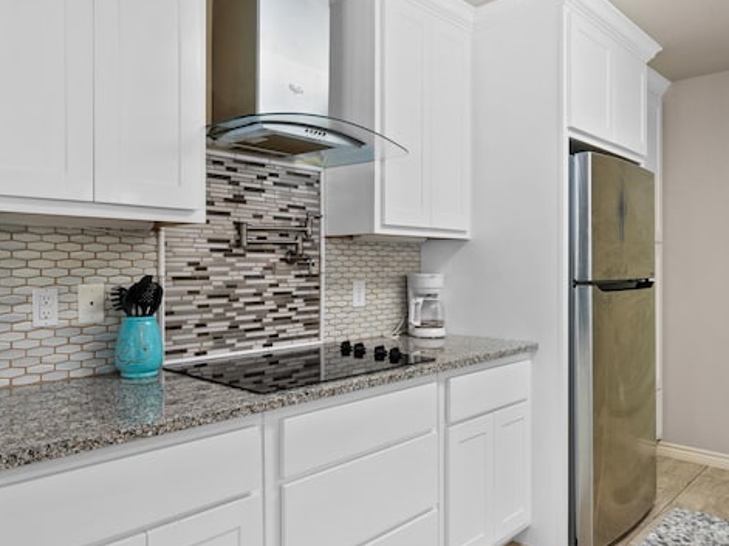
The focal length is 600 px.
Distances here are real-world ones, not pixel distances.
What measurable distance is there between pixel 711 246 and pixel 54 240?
3665mm

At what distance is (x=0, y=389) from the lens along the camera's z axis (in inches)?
63.7

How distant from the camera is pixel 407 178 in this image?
2.47m

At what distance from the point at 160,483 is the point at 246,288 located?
1.03m

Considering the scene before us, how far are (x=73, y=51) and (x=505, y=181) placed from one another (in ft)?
6.01

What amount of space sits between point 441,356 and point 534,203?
0.84 m

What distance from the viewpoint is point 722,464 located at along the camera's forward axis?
3.70m

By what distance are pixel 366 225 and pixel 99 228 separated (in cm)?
99

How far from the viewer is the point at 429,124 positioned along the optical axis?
8.45 ft

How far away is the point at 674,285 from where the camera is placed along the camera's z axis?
3904 millimetres

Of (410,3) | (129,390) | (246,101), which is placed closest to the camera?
(129,390)

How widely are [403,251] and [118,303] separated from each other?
1506mm

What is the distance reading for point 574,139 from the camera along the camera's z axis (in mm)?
2624

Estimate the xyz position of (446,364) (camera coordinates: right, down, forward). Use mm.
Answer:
(289, 323, 2119)

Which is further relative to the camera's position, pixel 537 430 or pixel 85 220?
pixel 537 430

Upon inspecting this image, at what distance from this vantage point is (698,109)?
3802mm

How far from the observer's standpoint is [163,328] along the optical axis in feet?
6.60

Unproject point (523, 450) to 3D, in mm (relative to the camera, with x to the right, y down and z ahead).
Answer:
(683, 764, 2579)

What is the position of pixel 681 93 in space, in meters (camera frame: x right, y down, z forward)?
(2.03, -1.15, 3.87)

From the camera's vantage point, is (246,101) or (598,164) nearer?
(246,101)

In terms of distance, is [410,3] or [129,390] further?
[410,3]

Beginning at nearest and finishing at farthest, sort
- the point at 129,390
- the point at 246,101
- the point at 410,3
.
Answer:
the point at 129,390 → the point at 246,101 → the point at 410,3

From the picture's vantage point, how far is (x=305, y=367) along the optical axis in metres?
2.01
